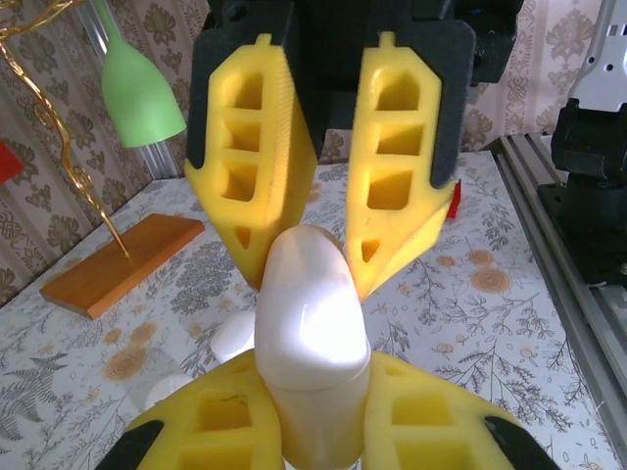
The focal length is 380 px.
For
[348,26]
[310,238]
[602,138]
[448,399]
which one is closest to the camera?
[448,399]

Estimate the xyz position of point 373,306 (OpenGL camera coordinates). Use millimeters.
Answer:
(61, -76, -407)

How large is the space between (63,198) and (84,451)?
483 millimetres

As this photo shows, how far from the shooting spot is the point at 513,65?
2.090 ft

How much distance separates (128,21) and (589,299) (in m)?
0.865

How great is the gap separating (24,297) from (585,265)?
72.4 cm

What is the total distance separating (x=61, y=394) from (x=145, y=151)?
1.968ft

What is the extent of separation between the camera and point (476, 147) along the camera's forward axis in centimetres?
72.5

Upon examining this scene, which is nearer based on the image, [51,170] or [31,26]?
[31,26]

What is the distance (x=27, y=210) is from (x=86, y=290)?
0.212 metres

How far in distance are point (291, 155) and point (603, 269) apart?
0.398 metres

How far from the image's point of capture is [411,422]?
0.070m

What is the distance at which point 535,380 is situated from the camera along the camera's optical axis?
1.001ft

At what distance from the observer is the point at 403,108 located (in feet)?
0.326

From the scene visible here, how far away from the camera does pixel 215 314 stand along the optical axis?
444 millimetres

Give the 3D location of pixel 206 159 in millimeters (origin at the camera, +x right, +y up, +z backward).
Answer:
(-30, 21, -103)

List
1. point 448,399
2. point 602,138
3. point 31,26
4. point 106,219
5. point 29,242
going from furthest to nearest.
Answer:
point 29,242, point 106,219, point 31,26, point 602,138, point 448,399

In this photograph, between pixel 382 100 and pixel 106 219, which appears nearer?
pixel 382 100

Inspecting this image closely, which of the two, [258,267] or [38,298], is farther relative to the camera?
[38,298]

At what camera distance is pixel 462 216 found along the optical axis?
1.692ft

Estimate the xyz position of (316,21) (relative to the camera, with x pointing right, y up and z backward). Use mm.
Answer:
(0, 64, -114)

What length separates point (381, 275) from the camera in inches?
3.69

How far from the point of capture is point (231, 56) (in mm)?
102
